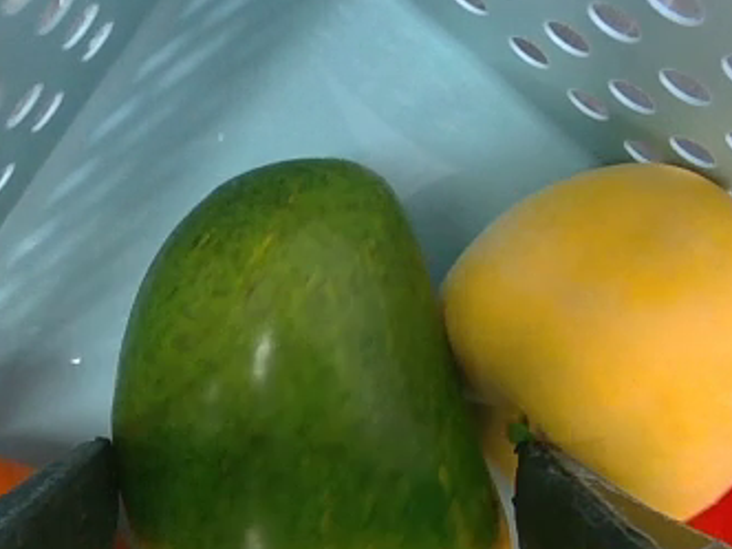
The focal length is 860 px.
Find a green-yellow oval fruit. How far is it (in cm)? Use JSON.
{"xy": [316, 517], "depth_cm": 13.1}
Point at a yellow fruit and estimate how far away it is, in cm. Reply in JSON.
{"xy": [620, 309], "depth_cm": 12.7}
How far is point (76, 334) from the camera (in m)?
0.177
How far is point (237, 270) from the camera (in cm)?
13.2
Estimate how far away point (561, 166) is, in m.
0.184
